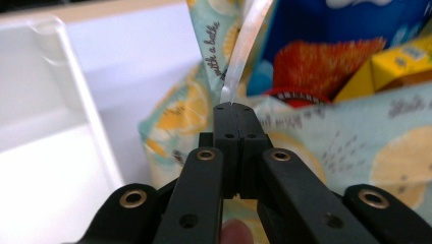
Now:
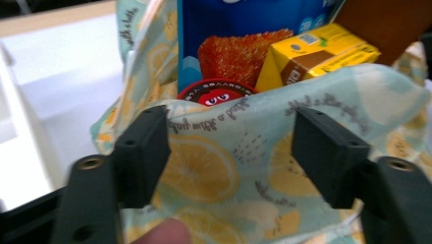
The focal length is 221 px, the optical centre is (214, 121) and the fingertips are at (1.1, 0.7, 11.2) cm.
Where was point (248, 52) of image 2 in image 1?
[333, 62]
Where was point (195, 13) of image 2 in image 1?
[287, 13]
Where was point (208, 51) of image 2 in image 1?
[288, 57]
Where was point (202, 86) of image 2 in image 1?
[277, 97]
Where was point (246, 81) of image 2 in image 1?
[319, 94]
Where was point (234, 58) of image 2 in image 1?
[316, 67]
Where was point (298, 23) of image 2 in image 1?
[393, 33]
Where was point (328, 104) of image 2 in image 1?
out of view
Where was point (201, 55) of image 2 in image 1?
[278, 60]
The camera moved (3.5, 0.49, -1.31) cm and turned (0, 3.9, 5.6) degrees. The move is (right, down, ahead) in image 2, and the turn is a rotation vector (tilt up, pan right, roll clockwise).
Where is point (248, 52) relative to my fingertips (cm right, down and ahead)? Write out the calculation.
In image 1: (333, 62)
Lens distortion: small
Corrected for the turn = (333, 62) rotated by (0, -3.9, -5.6) degrees = (308, 54)
Shift in x = 308 − 248 = 60 px
Pixels from centre = 308 − 214 = 94 px
Depth = (focal length × move right − pixels from centre × move ahead) ÷ shift = (221 × 3.5 − 94 × (-1.31)) ÷ 60 = (773.5 − (-123.14)) ÷ 60 = 896.64 ÷ 60 = 14.9 cm
Right of the camera = (x − centre x) × depth ÷ focal length = (248 − 214) × 14.9 ÷ 221 = 2.3 cm
Down from the camera = (y − centre y) × depth ÷ focal length = (52 − 121) × 14.9 ÷ 221 = -4.7 cm
From the fingertips = (right, down, depth) − fingertips = (2.3, -4.7, 14.9) − (1.1, 0.7, 11.2) = (1.2, -5.4, 3.7) cm
If I closed now, would that point be between the fingertips? no
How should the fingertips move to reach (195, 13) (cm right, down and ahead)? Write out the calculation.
In image 1: (287, 13)
Lens distortion: small
Corrected for the turn = (287, 13) rotated by (0, -3.9, -5.6) degrees = (260, 9)
Shift in x = 260 − 195 = 65 px
Pixels from centre = 260 − 214 = 46 px
Depth = (focal length × move right − pixels from centre × move ahead) ÷ shift = (221 × 3.5 − 46 × (-1.31)) ÷ 65 = (773.5 − (-60.26)) ÷ 65 = 833.76 ÷ 65 = 12.8 cm
Right of the camera = (x − centre x) × depth ÷ focal length = (195 − 214) × 12.8 ÷ 221 = -1.1 cm
Down from the camera = (y − centre y) × depth ÷ focal length = (13 − 121) × 12.8 ÷ 221 = -6.3 cm
From the fingertips = (right, down, depth) − fingertips = (-1.1, -6.3, 12.8) − (1.1, 0.7, 11.2) = (-2.2, -7.0, 1.6) cm
If I closed now, would that point be between the fingertips? no
